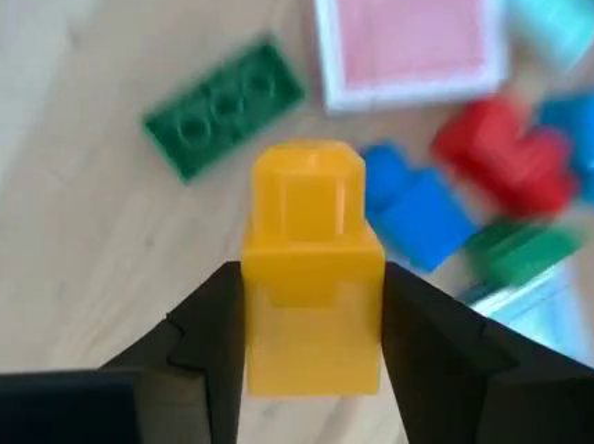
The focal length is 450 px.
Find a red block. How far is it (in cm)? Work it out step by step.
Pixel: (503, 161)
Edge pixels: (460, 112), (567, 206)
Span in the image = sqrt((567 - 460)^2 + (206 - 112)^2) = 142 px
Actual span: about 6.8 cm
Distance = focal length * actual span / span in the image = 450 * 6.8 / 142 = 21.5 cm
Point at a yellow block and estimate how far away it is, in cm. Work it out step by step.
Pixel: (310, 278)
Edge pixels: (241, 269), (384, 269)
Span in the image = 384 - 241 = 143 px
Actual span: about 3.0 cm
Distance = focal length * actual span / span in the image = 450 * 3.0 / 143 = 9.4 cm
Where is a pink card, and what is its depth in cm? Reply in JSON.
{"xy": [411, 22], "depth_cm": 19.8}
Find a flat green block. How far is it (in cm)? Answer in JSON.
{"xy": [225, 122], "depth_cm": 17.9}
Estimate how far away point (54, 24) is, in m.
0.18
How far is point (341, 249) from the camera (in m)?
0.10
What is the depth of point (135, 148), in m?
0.19
